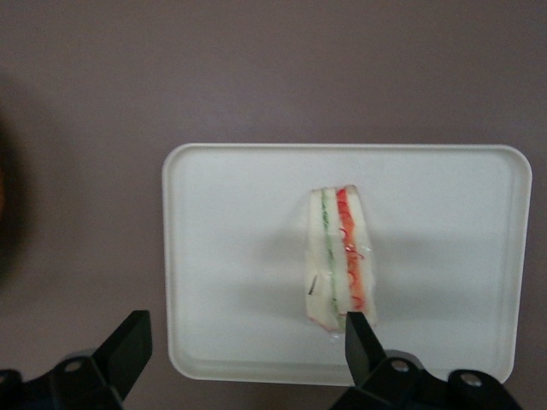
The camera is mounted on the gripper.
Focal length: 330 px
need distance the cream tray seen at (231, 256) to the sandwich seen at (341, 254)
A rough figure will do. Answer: Roughly 12 centimetres.
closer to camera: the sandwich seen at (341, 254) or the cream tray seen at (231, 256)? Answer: I'd say the sandwich.
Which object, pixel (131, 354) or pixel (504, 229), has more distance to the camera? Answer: That would be pixel (504, 229).
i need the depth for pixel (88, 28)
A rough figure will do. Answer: Its depth is about 35 centimetres.
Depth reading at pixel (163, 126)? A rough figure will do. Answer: The camera is 36 centimetres from pixel (163, 126).
